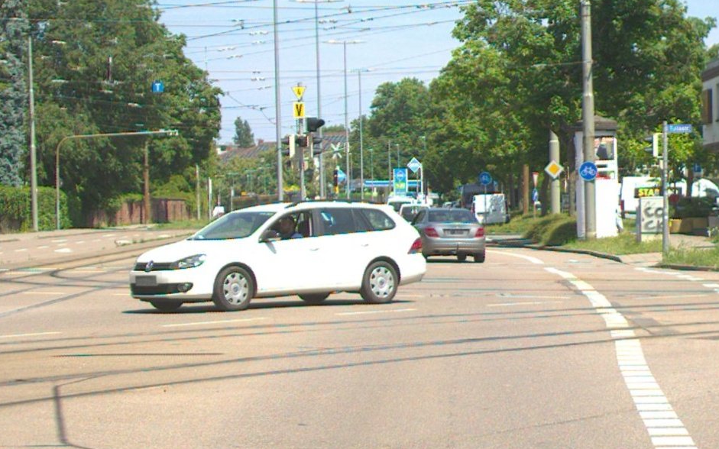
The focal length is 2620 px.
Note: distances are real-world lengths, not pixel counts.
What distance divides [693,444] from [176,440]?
3298 millimetres

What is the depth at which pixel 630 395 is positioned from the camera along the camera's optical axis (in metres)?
20.2

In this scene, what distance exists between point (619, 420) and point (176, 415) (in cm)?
320

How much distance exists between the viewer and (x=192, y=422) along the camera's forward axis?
1802 centimetres

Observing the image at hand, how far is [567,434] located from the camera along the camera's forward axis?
16.9 metres

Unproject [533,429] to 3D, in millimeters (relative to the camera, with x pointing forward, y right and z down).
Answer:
(17308, 1156, 1349)

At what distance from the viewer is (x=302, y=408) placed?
63.1 feet

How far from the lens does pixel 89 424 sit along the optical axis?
59.1ft

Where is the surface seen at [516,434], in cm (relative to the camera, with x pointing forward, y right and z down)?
(1703, 103, 136)

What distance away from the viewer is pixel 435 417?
18375 millimetres

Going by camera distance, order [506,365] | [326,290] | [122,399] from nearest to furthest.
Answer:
[122,399] → [506,365] → [326,290]

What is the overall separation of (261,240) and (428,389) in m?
15.3

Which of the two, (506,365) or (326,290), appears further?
(326,290)

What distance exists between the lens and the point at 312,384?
21698mm

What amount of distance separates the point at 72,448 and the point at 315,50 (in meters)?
49.9

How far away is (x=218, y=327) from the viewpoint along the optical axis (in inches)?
1240

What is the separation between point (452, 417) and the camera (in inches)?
723

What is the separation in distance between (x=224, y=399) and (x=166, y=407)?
750 mm

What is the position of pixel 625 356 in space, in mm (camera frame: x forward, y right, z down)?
(24438, 2489, 1236)

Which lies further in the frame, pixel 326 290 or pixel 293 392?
pixel 326 290

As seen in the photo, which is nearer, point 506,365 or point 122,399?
point 122,399

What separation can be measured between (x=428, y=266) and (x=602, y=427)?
20.4 metres

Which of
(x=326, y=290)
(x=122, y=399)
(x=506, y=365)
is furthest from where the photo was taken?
(x=326, y=290)
